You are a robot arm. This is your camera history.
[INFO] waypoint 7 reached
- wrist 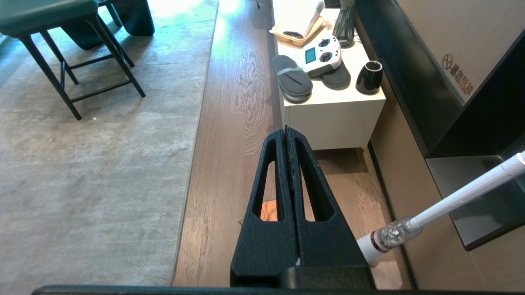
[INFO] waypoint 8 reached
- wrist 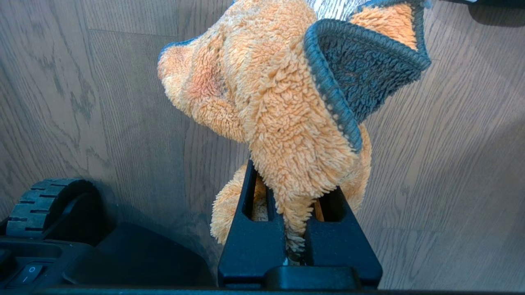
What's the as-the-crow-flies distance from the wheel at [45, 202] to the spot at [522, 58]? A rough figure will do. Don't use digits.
two feet
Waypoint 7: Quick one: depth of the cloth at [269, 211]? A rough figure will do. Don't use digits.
four feet
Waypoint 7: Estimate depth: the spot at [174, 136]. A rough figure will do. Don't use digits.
five feet
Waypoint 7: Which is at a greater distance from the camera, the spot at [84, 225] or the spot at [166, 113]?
the spot at [166, 113]
